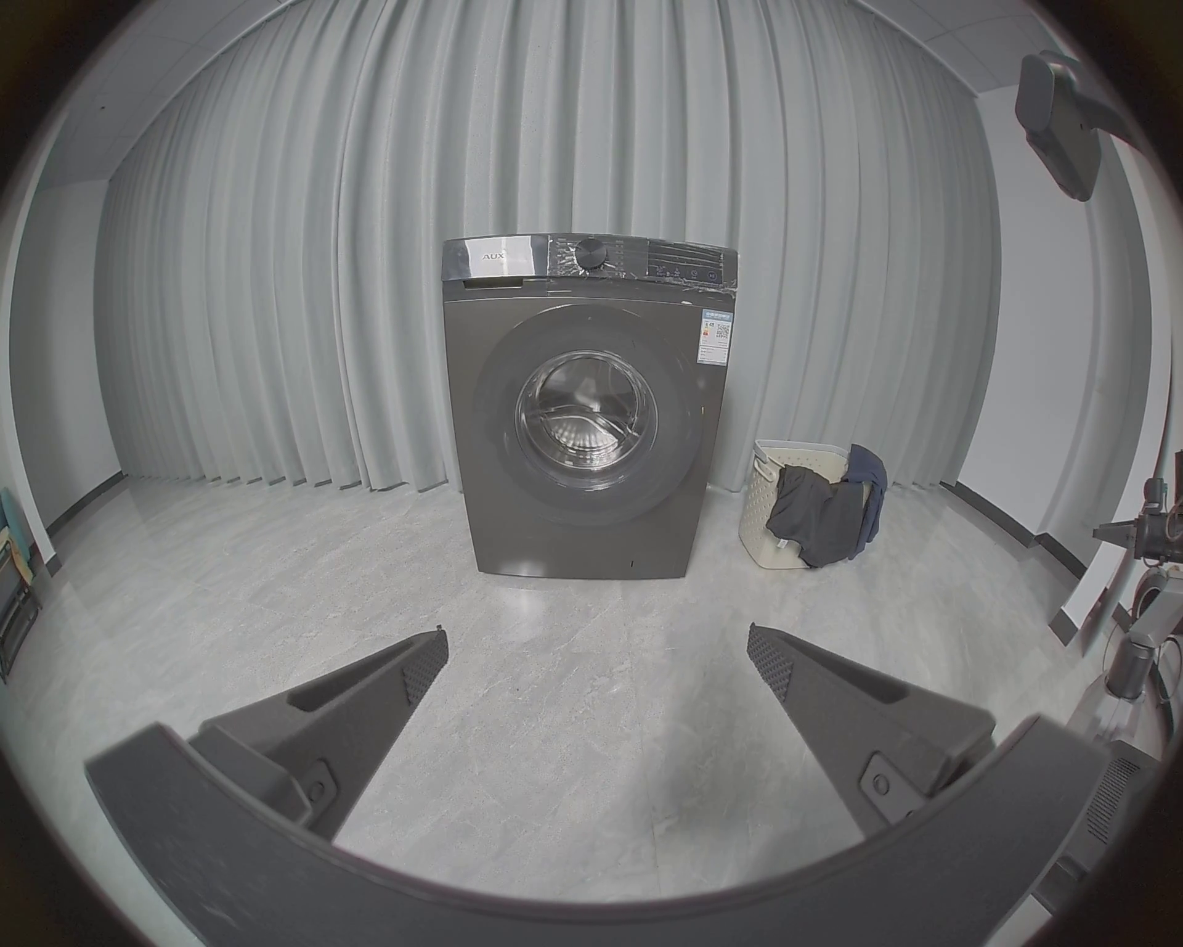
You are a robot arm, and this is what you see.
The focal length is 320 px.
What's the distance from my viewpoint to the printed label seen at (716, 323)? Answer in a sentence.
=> The printed label seen at (716, 323) appears at a camera distance of 0.588 m.
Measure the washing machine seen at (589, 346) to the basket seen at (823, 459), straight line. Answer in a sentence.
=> The 3D distance between the washing machine seen at (589, 346) and the basket seen at (823, 459) comes to 0.952 m.
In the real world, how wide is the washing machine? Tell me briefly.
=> The washing machine is roughly 0.587 m across.
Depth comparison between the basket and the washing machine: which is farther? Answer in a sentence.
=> Given the basket and the washing machine, the farther one from the lens is the basket.
